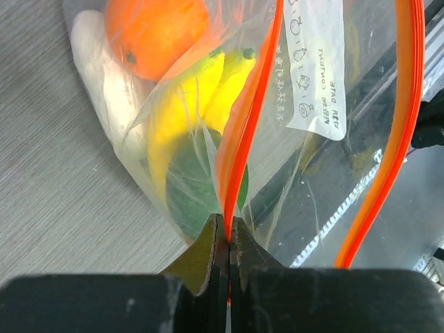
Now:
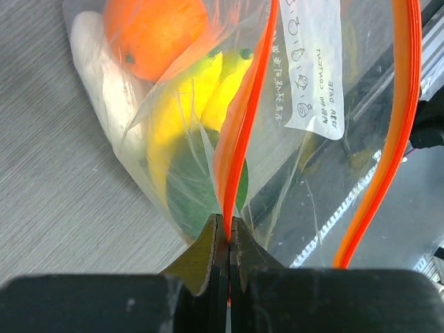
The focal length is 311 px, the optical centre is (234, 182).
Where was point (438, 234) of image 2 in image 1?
[437, 235]
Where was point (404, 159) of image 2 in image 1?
[405, 160]
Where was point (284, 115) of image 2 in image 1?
[285, 115]
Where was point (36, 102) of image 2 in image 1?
[36, 101]
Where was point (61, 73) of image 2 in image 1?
[62, 72]
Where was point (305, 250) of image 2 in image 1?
[305, 250]
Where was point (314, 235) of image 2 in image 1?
[314, 235]
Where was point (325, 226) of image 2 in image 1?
[325, 227]
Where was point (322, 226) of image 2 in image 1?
[323, 227]
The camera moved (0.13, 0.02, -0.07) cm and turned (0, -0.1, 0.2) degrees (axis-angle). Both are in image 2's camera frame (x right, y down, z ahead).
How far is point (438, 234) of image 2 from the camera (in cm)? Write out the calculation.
In image 1: (437, 235)
Lens distortion: small
Corrected for the turn = (437, 235) rotated by (0, 0.1, -0.2) degrees = (438, 234)
Disparity in x = 438 - 438 = 0 px, too small to triangulate
Depth ≈ 75.4 cm
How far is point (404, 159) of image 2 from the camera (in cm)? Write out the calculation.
In image 1: (405, 160)
Lens distortion: small
Corrected for the turn = (405, 160) rotated by (0, 0.1, -0.2) degrees = (406, 159)
Disparity in x = 406 - 404 = 2 px, too small to triangulate
Depth ≈ 58.7 cm
